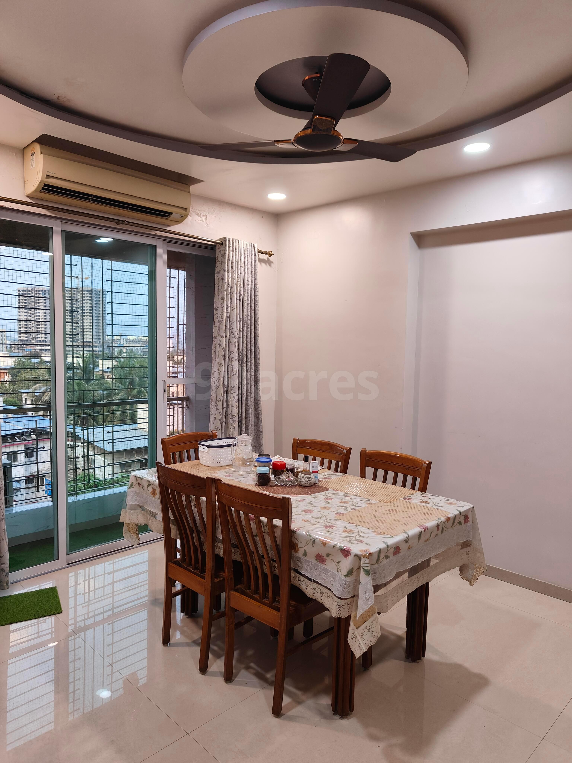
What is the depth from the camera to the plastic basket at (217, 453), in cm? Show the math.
Edges: (198, 451), (235, 451)
Real span across the line of sight ≈ 23.2 cm
Span in pixels = 235 − 198 = 37 px
Focal length ≈ 530 px
Depth = focal length × real span ÷ span in pixels = 530 × 23.2 ÷ 37 = 332.3 cm
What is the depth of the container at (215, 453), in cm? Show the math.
Edges: (198, 451), (235, 451)
Real span across the line of sight ≈ 23.3 cm
Span in pixels = 235 − 198 = 37 px
Depth = focal length × real span ÷ span in pixels = 530 × 23.3 ÷ 37 = 333.8 cm
